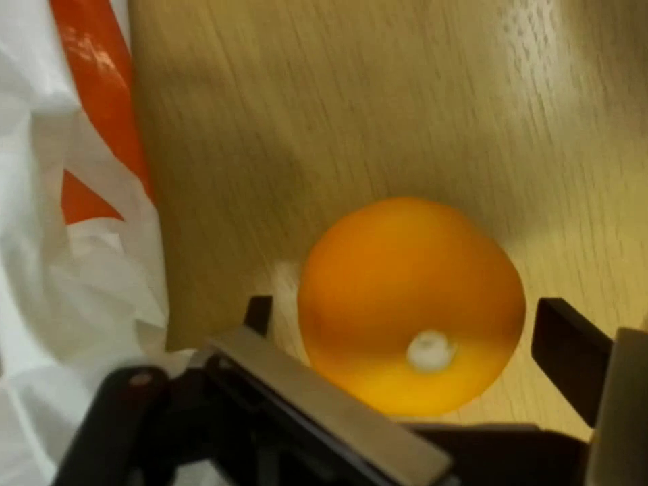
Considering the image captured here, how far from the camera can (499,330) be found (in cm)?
14.5

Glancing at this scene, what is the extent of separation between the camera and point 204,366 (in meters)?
0.112

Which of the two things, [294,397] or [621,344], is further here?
[621,344]

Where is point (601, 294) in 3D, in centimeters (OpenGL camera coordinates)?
(11.7, -2.2, -21.3)

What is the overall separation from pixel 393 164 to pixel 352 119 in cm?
2.4

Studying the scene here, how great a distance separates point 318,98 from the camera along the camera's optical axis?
7.25 inches

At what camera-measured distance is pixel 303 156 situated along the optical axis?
0.190m

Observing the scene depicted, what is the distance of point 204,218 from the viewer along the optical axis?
0.196m

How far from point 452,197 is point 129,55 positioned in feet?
0.423

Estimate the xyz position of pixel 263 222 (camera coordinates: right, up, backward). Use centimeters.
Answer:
(-2.4, 0.8, -19.7)

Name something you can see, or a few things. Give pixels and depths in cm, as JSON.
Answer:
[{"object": "orange", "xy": [404, 291], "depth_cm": 14.0}]

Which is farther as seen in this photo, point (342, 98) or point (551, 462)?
point (342, 98)

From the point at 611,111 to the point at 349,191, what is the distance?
0.336ft

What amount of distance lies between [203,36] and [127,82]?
1.27 inches

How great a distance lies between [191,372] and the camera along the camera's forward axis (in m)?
0.115

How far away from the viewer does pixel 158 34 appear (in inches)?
6.89

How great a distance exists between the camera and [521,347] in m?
0.219

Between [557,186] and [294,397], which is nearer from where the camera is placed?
[294,397]
